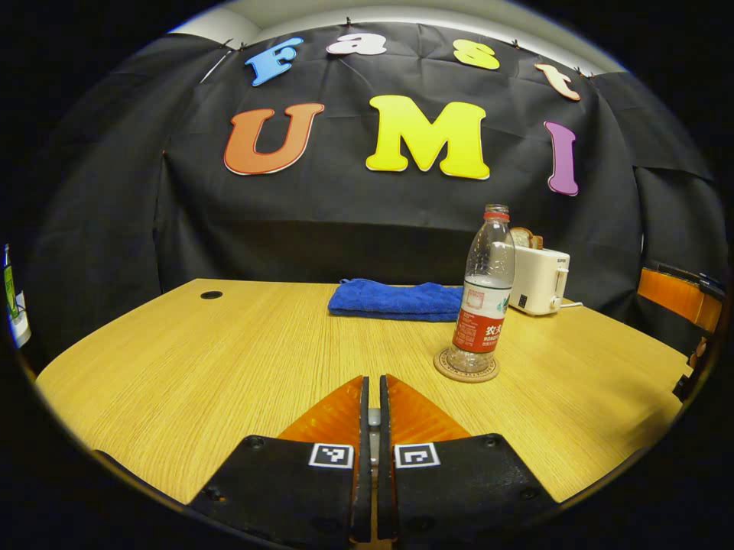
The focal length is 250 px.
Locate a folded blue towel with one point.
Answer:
(394,299)

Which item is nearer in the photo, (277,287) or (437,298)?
(437,298)

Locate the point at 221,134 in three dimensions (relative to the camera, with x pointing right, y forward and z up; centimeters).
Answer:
(-46.3, 54.2, 50.5)

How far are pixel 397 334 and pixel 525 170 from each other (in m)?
0.63

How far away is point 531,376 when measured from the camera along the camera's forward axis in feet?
0.74

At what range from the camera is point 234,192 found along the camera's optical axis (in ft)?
1.87

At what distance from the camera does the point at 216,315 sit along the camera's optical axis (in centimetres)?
37.4

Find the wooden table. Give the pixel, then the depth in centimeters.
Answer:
(196, 359), 23.2 centimeters

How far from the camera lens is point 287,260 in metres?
0.61

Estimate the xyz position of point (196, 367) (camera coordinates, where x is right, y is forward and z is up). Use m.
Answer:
(-0.203, 0.217, -0.123)

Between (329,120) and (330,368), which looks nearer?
(330,368)

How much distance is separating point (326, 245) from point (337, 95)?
533 mm

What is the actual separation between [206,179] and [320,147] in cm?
36.1

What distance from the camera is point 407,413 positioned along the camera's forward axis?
96 mm

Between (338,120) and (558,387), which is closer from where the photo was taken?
(558,387)

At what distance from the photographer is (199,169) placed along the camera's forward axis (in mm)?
550

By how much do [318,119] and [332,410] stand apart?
74.2 centimetres

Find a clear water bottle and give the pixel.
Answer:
(484, 297)

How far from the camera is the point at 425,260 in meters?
0.61

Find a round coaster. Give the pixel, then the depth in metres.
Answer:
(465, 376), 0.243 metres

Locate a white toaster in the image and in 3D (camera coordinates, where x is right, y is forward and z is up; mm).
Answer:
(539,278), at (343, 400, -7)

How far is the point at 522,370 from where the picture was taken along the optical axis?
0.24m
